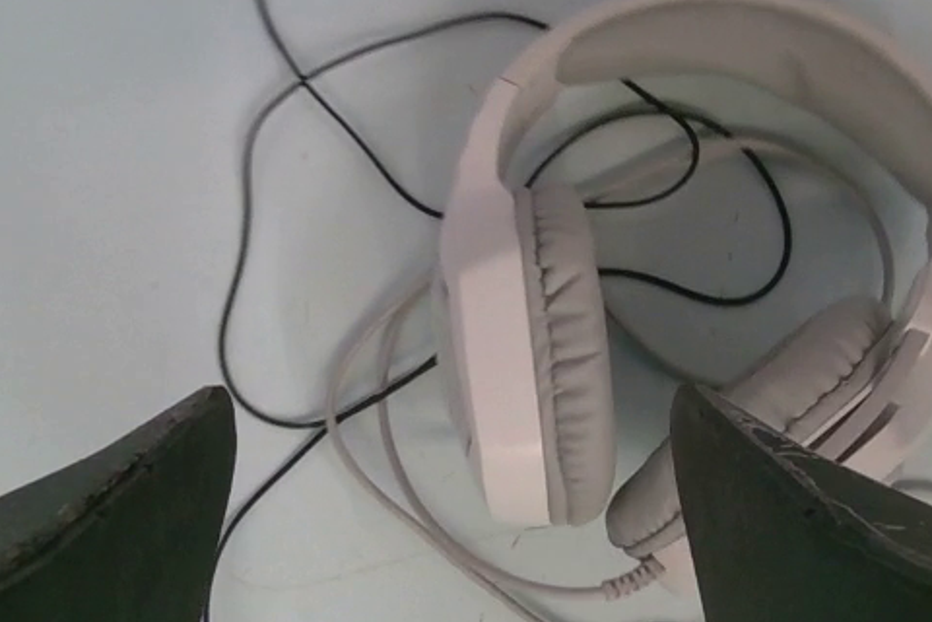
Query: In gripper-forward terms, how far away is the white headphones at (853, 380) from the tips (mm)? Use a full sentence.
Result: The forward distance from the fingertips along the tool axis to the white headphones at (853, 380) is 53 mm.
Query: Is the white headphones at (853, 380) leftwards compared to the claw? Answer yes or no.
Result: no
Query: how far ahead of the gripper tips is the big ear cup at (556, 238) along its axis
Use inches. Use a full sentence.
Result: The axial distance from the jaws to the big ear cup at (556, 238) is 3.7 in.
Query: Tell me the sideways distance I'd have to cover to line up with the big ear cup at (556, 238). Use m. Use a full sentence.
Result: To be in line with the big ear cup at (556, 238), the fingertips should slide 0.029 m to the right.
